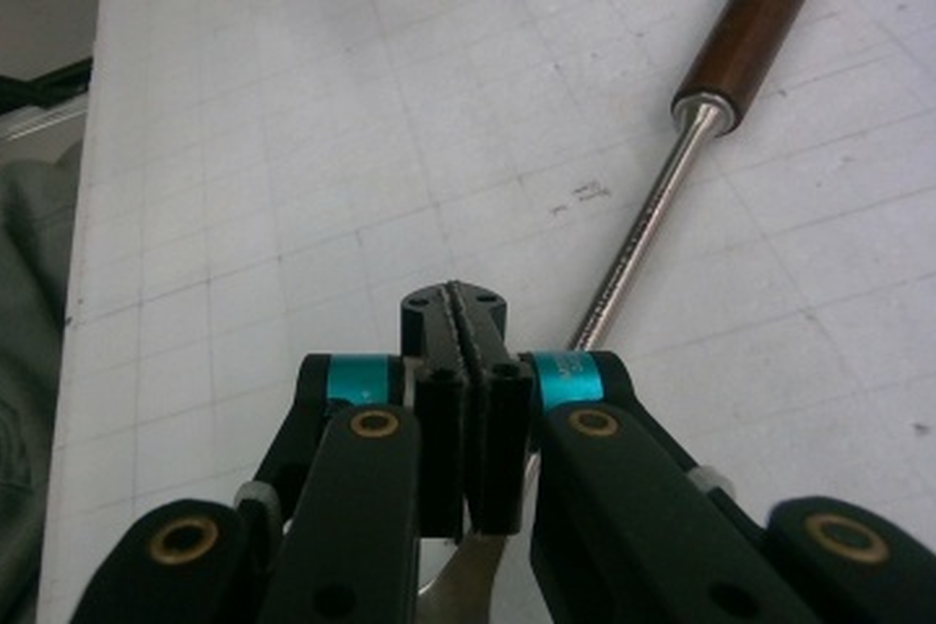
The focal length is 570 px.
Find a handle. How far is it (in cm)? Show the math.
Pixel: (729, 71)
Edge pixels: (707, 38), (767, 69)
Size in pixels = √((767 − 707)² + (69 − 38)²) = 68 px
True size ≈ 1.6 cm
Distance = focal length × true size ÷ size in pixels = 570 × 1.6 ÷ 68 = 13.4 cm
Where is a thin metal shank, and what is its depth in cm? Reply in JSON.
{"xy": [700, 115], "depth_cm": 13.8}
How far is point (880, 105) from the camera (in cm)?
13.7
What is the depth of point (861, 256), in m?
0.123
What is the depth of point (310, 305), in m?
0.156
